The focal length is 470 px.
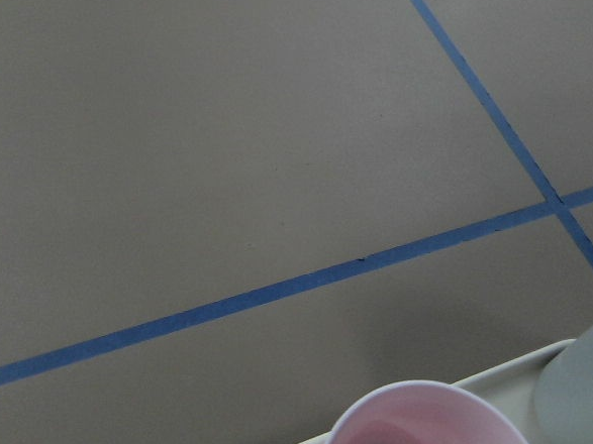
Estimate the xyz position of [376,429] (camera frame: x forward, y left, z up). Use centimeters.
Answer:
(22.1, -3.8, -9.8)

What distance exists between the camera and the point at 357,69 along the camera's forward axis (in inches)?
14.00

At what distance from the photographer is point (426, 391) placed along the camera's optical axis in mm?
174

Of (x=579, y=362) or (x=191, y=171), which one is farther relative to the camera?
(x=191, y=171)

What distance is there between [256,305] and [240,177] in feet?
0.29

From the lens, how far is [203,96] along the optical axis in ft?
1.12

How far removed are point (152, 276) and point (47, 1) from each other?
0.27m

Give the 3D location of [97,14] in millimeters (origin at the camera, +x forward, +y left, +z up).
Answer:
(381, 162, 169)

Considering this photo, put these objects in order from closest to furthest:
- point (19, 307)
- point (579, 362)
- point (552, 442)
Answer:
point (579, 362), point (552, 442), point (19, 307)

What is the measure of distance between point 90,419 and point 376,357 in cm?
15.0

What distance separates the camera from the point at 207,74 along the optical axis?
351mm

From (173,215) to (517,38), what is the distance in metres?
0.30

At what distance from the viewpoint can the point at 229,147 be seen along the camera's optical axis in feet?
1.04

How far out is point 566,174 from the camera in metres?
0.31

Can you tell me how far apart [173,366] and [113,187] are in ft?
0.41

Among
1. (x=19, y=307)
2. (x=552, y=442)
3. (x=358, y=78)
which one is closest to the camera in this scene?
(x=552, y=442)

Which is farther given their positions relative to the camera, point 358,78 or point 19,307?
point 358,78

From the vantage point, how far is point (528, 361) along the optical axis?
247 mm

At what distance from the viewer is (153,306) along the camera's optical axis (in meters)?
0.27

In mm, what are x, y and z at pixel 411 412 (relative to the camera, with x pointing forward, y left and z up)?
(199, -49, -81)

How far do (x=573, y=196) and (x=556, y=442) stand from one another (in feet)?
0.51

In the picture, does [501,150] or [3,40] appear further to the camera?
[3,40]

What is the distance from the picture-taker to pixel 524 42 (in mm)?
373
